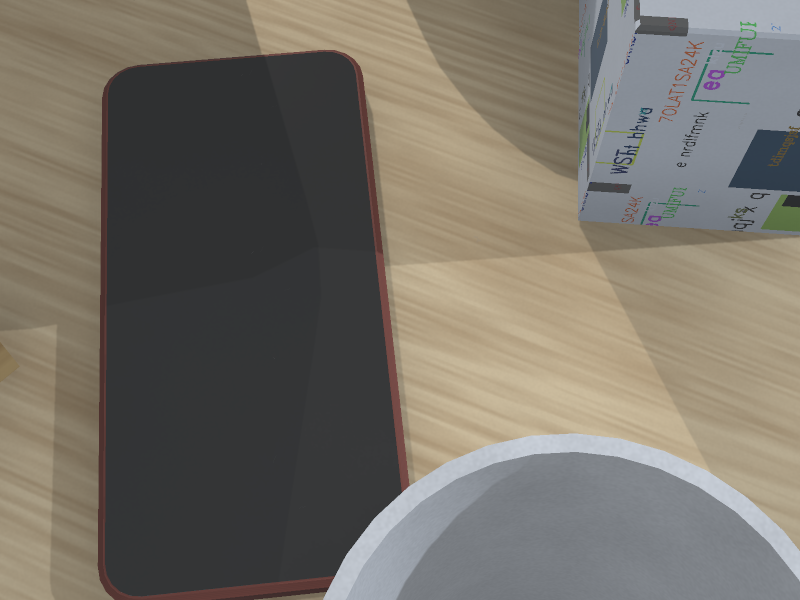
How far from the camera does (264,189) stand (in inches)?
11.40

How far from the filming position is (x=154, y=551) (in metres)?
0.249

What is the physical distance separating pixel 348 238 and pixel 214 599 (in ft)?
0.308

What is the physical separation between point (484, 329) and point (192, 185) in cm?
8.4

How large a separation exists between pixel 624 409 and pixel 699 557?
0.090m

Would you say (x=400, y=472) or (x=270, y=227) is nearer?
(x=400, y=472)

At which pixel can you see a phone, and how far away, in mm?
(241, 329), 272 mm

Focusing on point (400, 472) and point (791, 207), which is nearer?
point (400, 472)

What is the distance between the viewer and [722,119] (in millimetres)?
250

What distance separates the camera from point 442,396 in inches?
10.79

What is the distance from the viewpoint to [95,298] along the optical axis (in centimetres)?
28.5

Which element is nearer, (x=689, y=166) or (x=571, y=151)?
(x=689, y=166)

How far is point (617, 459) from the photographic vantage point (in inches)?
6.82

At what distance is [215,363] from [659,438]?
0.108 meters

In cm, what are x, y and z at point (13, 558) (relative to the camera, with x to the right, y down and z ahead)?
(-8.9, 5.9, 25.6)

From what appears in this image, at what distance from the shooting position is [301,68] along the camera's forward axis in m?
0.306

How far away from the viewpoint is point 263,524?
0.252 meters

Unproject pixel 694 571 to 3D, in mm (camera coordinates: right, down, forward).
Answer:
(50, 46, 189)
